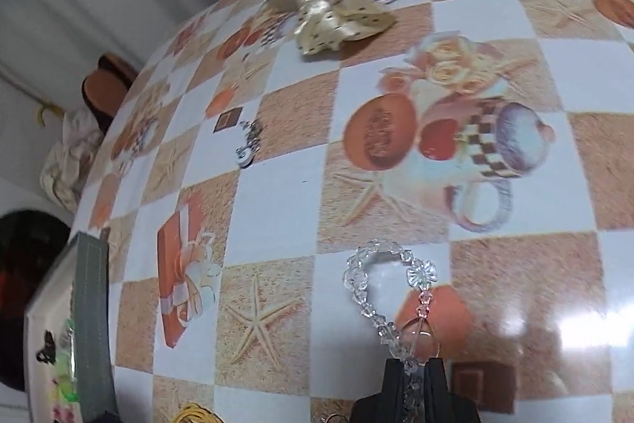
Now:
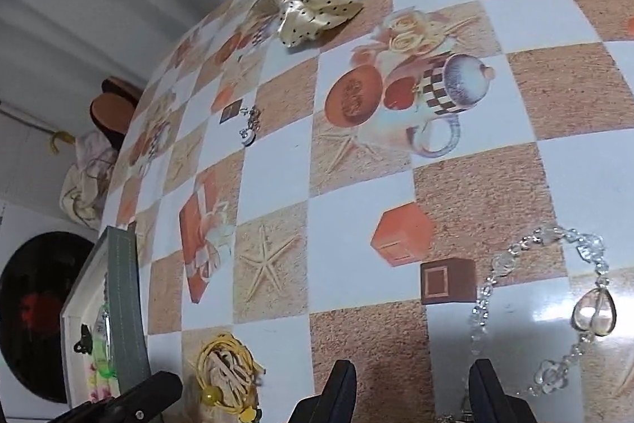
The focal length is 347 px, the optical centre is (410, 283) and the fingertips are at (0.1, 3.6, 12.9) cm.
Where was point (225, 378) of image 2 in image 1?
out of view
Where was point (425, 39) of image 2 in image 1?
[471, 75]
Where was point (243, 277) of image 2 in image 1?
[229, 333]
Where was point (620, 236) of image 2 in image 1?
out of view
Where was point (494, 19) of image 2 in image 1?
[553, 65]
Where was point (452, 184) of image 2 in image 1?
[497, 271]
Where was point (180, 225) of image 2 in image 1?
[158, 247]
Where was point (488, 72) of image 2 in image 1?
[547, 132]
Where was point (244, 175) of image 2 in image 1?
[235, 205]
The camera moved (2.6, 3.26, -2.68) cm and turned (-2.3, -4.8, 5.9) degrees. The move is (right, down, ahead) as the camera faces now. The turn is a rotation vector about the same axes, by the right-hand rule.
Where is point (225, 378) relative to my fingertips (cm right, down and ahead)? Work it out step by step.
Same point in image 1: out of view, so can't triangulate
Depth by eye ~ 19.4 cm
Right of the camera ~ -11.9 cm
Down from the camera ~ 6.1 cm
From the fingertips = (right, down, depth) - fingertips = (-11.9, 6.1, 19.4) - (0.1, 3.6, 12.9) = (-12.0, 2.5, 6.5) cm
Between the fingers? no
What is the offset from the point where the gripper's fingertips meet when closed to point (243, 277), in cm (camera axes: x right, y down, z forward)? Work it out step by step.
Same point in image 1: (229, 333)
Lens distortion: too large to triangulate
Depth by eye ~ 20.1 cm
Right of the camera ~ -10.6 cm
Down from the camera ~ -0.4 cm
From the fingertips = (right, down, depth) - fingertips = (-10.6, -0.4, 20.1) - (0.1, 3.6, 12.9) = (-10.7, -4.0, 7.2) cm
Between the fingers? no
